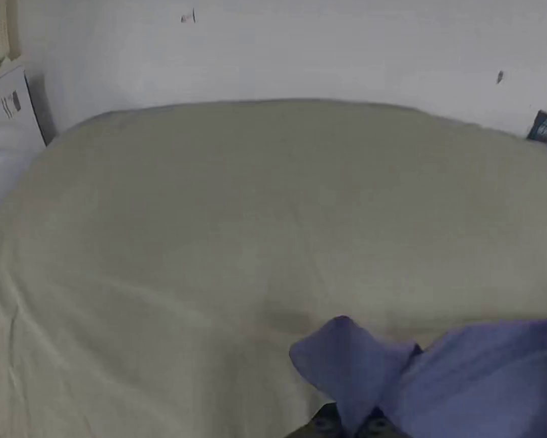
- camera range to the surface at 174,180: 19.0 in
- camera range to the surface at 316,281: 11.9 in
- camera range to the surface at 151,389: 9.0 in
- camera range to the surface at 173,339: 10.4 in
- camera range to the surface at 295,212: 15.5 in
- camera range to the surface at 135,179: 19.7 in
